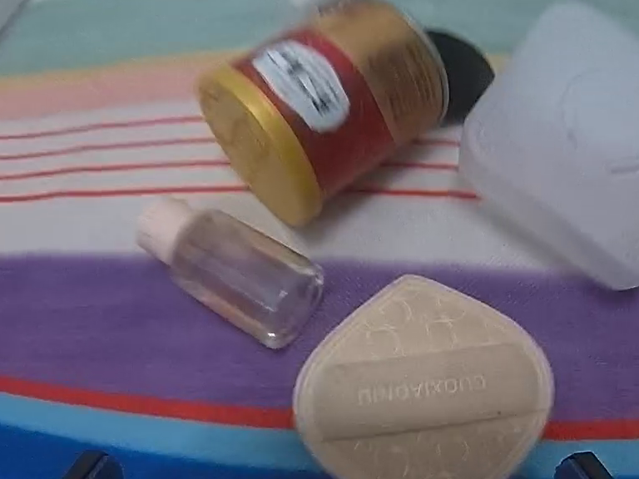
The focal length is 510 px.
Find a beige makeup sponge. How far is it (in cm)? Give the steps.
Location: (423, 400)
Opposite edges: (328, 334), (520, 466)
Span in the image = √((520 − 328)² + (466 − 334)²) = 233 px
True span ≈ 6.3 cm
Depth = focal length × true span ÷ span in the image = 510 × 6.3 ÷ 233 = 13.8 cm
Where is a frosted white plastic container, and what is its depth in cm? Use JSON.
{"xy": [596, 145], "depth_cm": 13.7}
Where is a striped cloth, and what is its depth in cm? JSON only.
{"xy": [26, 298], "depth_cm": 16.8}
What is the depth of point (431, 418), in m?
0.128
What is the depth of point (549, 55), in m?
0.140
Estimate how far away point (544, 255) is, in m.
0.161
